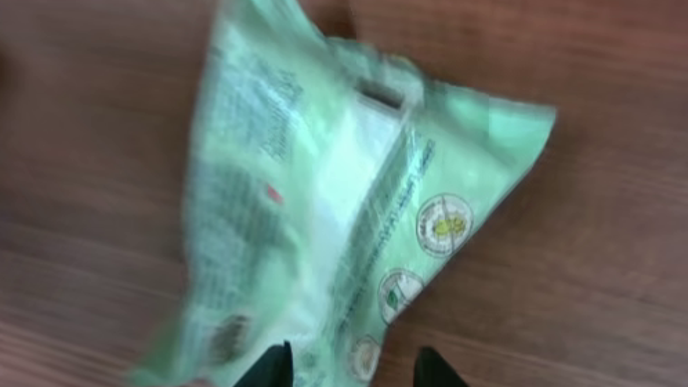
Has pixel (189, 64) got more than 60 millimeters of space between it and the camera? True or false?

True.

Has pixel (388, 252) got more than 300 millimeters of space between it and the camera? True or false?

False.

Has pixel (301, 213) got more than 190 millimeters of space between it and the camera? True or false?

False.

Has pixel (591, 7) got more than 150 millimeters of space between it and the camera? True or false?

False.

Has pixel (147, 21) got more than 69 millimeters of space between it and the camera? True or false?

True.

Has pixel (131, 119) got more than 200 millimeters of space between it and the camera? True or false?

False.

